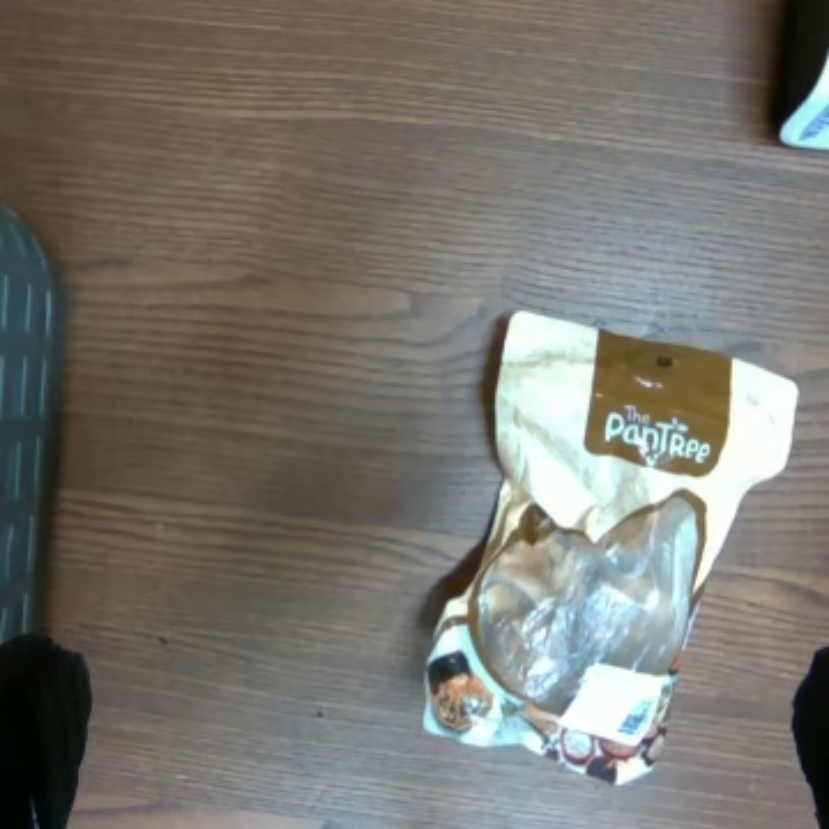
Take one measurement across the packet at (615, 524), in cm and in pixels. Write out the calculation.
True size ≈ 21.2 cm
Edge pixels: (559, 760), (659, 343)
Size in the image = sqrt((659 - 559)^2 + (760 - 343)^2) = 429 px
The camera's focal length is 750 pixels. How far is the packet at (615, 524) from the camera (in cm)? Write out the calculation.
Distance from the camera = focal length * true size / size in the image = 750 * 21.2 / 429 = 37.1 cm
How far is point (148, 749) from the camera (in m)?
0.397
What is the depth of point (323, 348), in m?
0.393
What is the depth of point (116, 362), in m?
0.392
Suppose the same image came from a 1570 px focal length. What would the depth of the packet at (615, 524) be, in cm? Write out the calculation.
Distance from the camera = focal length * true size / size in the image = 1570 * 21.2 / 429 = 77.6 cm
